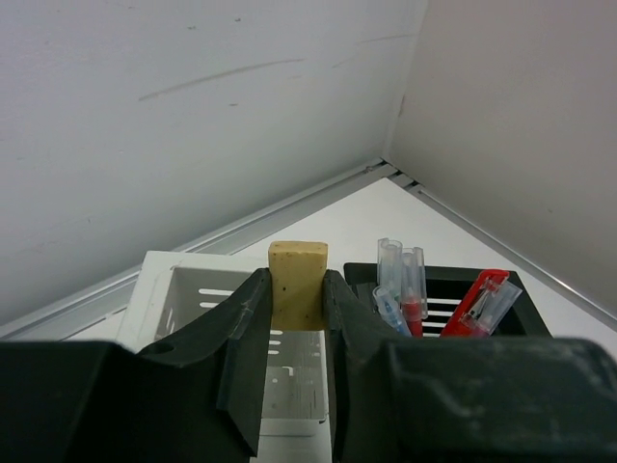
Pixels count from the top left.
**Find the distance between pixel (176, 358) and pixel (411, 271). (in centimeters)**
~15.3 cm.

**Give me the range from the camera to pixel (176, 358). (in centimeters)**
~6.6 cm.

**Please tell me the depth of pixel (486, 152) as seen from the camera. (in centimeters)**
~49.1 cm.

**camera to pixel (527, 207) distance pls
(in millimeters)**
~479 mm.

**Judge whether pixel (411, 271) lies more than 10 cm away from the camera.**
Yes.

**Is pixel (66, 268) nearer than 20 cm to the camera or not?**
No.

